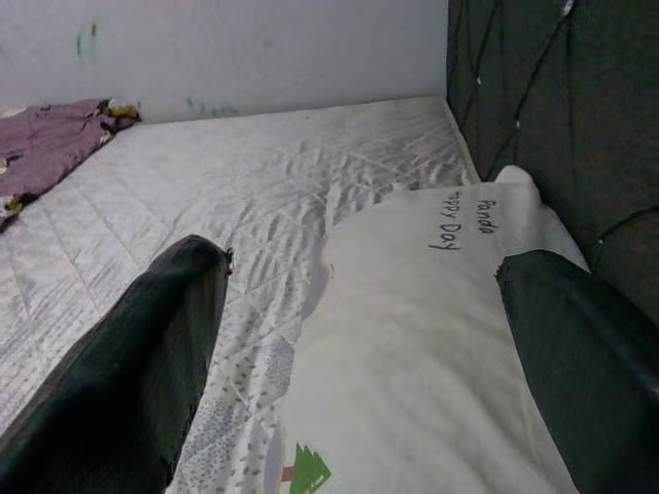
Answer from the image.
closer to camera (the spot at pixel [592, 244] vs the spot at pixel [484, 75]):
The spot at pixel [592, 244].
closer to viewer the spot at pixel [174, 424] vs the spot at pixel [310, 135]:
The spot at pixel [174, 424].
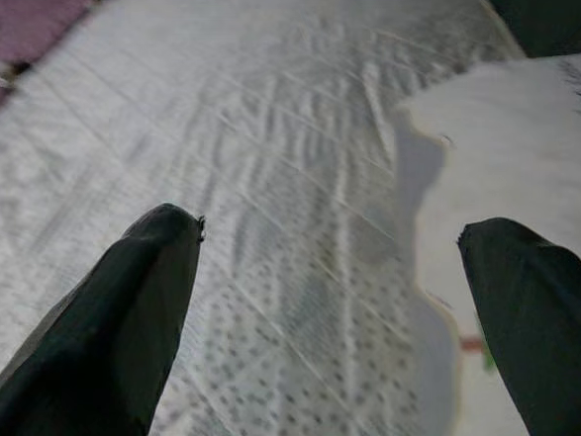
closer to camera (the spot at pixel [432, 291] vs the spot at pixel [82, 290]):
The spot at pixel [82, 290].
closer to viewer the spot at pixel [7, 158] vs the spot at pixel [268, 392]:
The spot at pixel [268, 392].
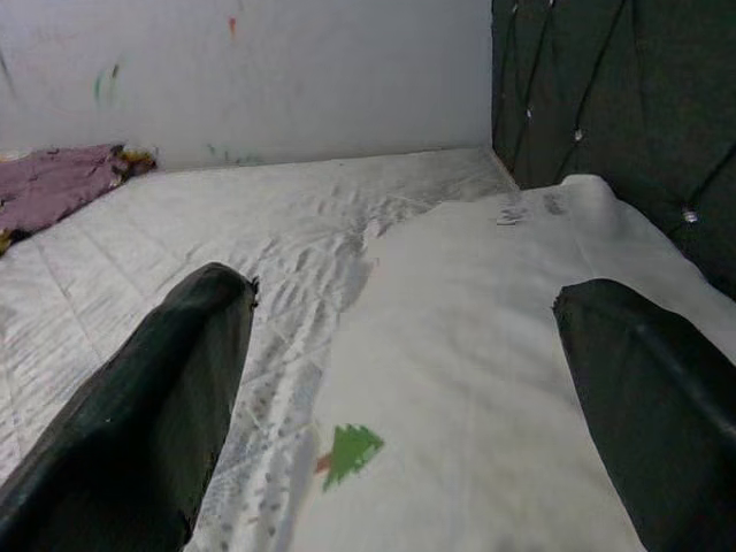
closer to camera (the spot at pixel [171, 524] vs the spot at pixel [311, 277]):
The spot at pixel [171, 524].
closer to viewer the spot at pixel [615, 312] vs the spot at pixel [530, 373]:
The spot at pixel [615, 312].
